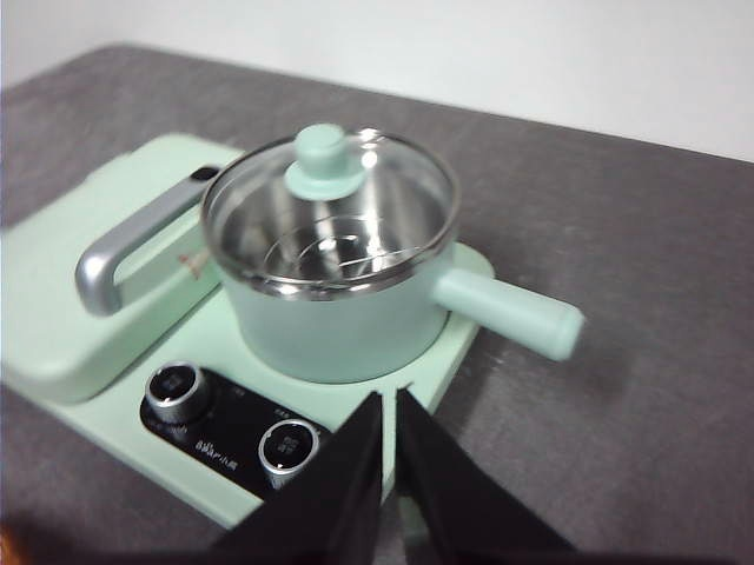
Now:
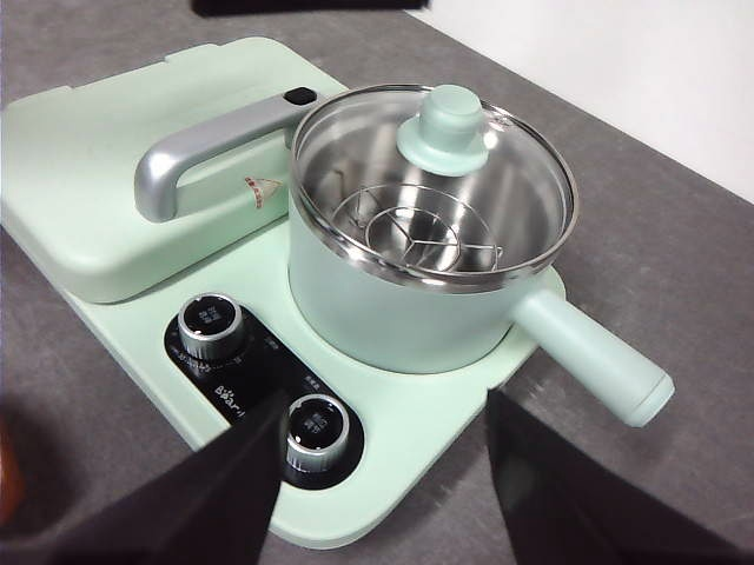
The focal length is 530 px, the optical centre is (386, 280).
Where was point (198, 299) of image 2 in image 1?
[159, 372]
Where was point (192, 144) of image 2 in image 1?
[117, 241]
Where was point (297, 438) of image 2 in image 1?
[274, 462]
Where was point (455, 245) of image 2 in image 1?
[381, 256]
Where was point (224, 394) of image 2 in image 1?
[204, 448]
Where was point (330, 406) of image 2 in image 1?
[297, 427]
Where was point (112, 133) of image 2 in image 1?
[51, 254]
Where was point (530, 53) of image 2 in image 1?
[419, 76]
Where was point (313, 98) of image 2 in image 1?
[214, 173]
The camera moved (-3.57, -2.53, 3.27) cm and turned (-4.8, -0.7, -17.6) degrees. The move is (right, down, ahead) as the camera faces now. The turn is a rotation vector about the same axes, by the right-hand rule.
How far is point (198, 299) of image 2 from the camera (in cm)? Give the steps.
Same point in image 1: (159, 372)
Lens distortion: small
With the camera's turn undone = (159, 372) rotated by (4.8, 0.7, 17.6) degrees = (157, 256)
Parallax in y = 256 - 299 = -43 px
Pixels from centre = 256 - 280 = -24 px
Depth = (focal length · move down - pixels from centre · move ahead) / parallax = (530 · (-2.53) - (-24) · 3.27) / (-43) = (-1340.9 - (-78.48)) / (-43) = -1262.42 / (-43) = 29.4 cm
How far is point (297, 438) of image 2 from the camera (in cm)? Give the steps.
Same point in image 1: (274, 462)
Lens distortion: small
With the camera's turn undone = (274, 462) rotated by (4.8, 0.7, 17.6) degrees = (241, 374)
Parallax in y = 374 - 438 = -64 px
Pixels from centre = 374 - 280 = 94 px
Depth = (focal length · move down - pixels from centre · move ahead) / parallax = (530 · (-2.53) - 94 · 3.27) / (-64) = (-1340.9 - 307.38) / (-64) = -1648.28 / (-64) = 25.8 cm
